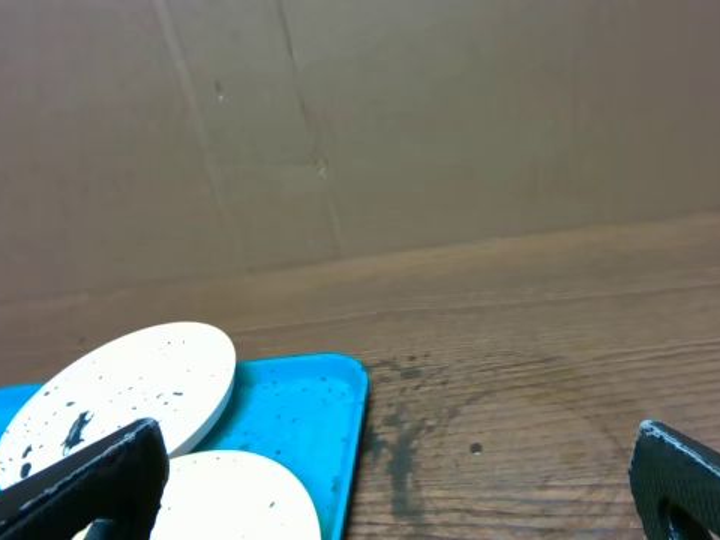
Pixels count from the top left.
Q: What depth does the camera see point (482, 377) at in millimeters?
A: 380
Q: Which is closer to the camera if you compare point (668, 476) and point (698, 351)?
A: point (668, 476)
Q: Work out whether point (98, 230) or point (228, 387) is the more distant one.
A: point (98, 230)
